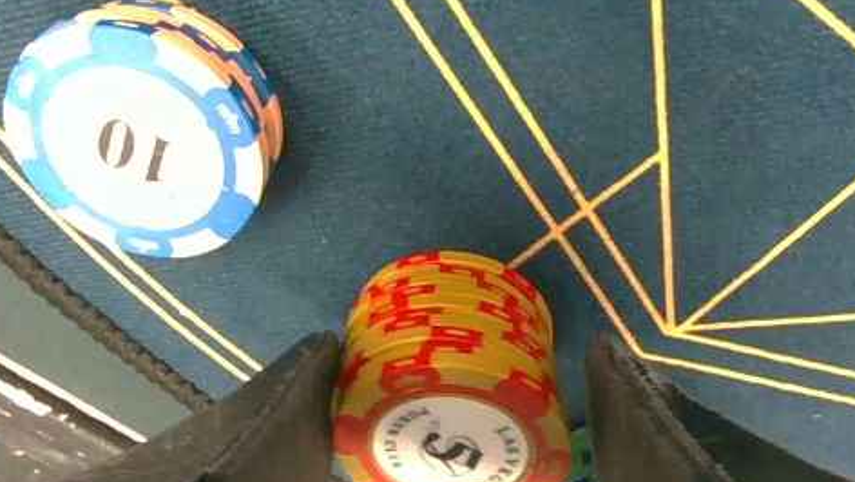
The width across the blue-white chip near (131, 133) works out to four centimetres.
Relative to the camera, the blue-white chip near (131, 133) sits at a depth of twelve centimetres.
